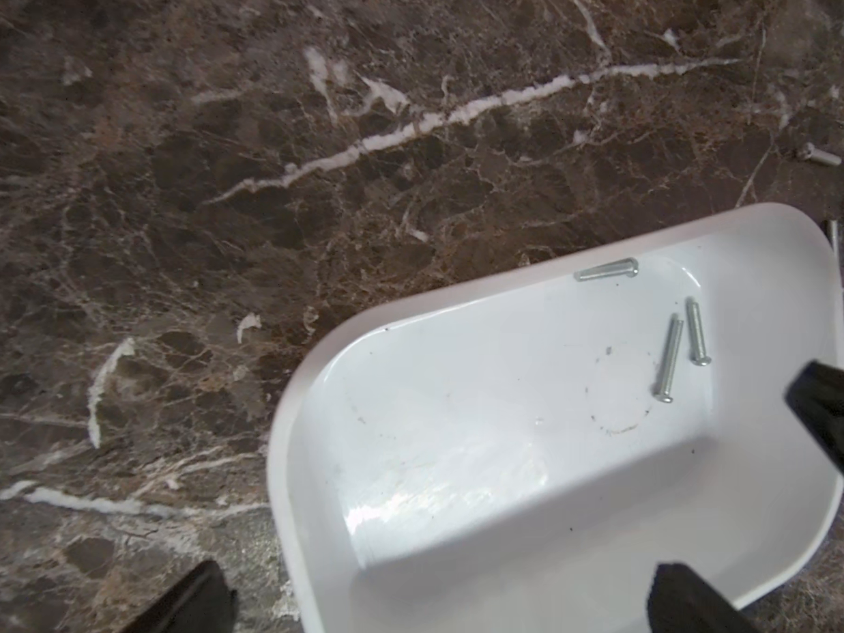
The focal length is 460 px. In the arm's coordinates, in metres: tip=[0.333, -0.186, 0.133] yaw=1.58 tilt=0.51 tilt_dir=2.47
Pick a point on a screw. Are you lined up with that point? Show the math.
Screw: pixel (695, 312)
Spot straight below the gripper: (355, 426)
Offset right in the image ≈ 0.186 m
Offset up in the image ≈ 0.045 m
Image right, in the arm's axes = (cos(yaw), sin(yaw)) = (cos(1.58), sin(1.58)) = (-0.009, 1.000)
Image up, in the arm's axes = (-sin(yaw), cos(yaw)) = (-1.000, -0.009)
Move = offset right × image right + offset up × image up = 0.186 × (-0.009, 1.000) + 0.045 × (-1.000, -0.009) = (-0.047, 0.186) m
New position = tip + move = (0.333, -0.186) + (-0.047, 0.186) = (0.286, 0.000) m
Length of the move = √((-0.047)² + 0.186²) = 0.192 m
Lined up (within 0.02 m)? 0.192 ≥ 0.02, so no
